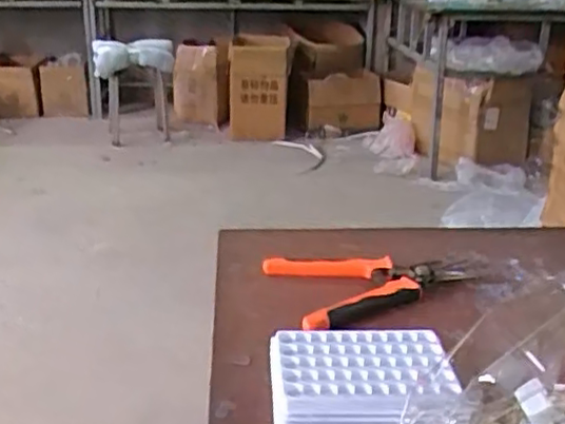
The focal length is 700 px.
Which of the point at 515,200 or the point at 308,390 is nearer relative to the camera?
the point at 308,390

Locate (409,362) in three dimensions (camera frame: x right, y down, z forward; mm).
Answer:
(92, 109, 512)

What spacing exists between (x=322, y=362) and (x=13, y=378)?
1408 mm

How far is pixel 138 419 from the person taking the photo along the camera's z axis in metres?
1.553

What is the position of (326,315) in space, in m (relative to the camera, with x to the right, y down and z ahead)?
(0.038, 0.091, 0.619)

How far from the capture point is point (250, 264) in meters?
0.717

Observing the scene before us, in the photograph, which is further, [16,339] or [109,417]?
[16,339]

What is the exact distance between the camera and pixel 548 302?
68.7cm

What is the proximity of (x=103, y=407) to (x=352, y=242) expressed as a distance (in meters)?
1.036

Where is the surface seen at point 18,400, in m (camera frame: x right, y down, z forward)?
(-0.619, 0.441, 1.639)

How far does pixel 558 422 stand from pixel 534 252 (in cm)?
41.1

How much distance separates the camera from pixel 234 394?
52.3cm

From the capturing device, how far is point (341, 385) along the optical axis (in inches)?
19.01

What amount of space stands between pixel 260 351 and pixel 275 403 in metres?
0.105

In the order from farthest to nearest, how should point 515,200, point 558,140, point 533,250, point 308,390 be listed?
1. point 515,200
2. point 558,140
3. point 533,250
4. point 308,390

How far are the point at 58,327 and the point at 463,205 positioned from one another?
121.1 centimetres

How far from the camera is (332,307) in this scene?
62.2 centimetres

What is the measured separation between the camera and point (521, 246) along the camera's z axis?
80.1cm

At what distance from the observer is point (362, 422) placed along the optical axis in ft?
1.509

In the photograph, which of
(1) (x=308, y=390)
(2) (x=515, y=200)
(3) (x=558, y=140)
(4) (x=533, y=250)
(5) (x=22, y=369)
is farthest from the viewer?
(2) (x=515, y=200)

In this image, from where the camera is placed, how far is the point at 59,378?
1689 millimetres

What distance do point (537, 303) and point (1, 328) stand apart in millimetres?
1609

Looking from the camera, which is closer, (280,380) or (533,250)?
(280,380)
